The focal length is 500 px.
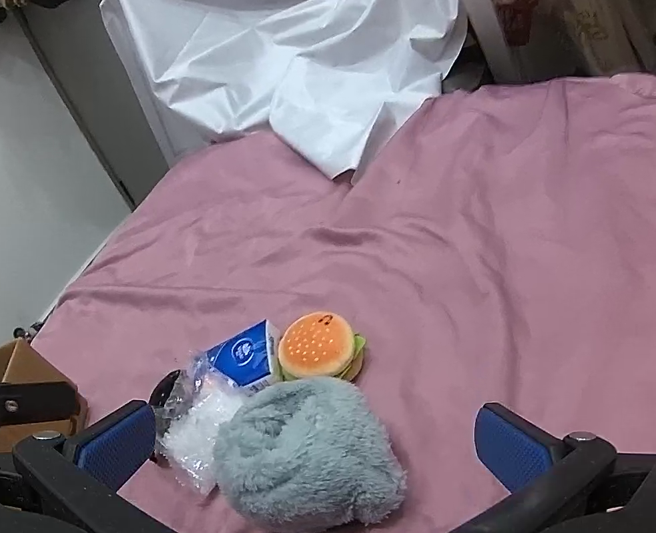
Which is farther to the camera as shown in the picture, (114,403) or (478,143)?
(478,143)

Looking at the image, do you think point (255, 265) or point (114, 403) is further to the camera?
point (255, 265)

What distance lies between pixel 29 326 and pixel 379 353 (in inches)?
59.25

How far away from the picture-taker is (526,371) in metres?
0.272

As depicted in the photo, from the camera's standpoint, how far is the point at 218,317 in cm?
43.9

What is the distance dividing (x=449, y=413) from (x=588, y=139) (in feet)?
1.050

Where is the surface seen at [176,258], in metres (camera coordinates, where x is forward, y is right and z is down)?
(0.558, -0.175, -0.010)

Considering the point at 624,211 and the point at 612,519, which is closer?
the point at 612,519

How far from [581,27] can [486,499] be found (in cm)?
85.4

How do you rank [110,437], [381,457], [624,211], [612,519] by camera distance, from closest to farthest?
[612,519] < [110,437] < [381,457] < [624,211]

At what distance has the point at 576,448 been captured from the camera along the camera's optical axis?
84 mm

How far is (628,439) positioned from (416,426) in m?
0.123

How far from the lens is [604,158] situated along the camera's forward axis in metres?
0.401

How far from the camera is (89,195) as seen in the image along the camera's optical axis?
5.488ft

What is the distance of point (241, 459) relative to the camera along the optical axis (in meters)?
0.229

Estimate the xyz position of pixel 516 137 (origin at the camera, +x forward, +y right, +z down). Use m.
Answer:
(0.464, 0.189, -0.130)

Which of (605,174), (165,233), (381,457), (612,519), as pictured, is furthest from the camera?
(165,233)

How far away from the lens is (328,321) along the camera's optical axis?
33.2 cm

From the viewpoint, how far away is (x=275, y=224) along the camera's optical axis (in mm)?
528

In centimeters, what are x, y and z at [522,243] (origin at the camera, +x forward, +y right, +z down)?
(35.4, 14.6, -1.8)

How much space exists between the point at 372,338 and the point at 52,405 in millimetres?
215

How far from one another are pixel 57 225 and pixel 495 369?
1.653 meters

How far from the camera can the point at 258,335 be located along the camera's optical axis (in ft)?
1.189
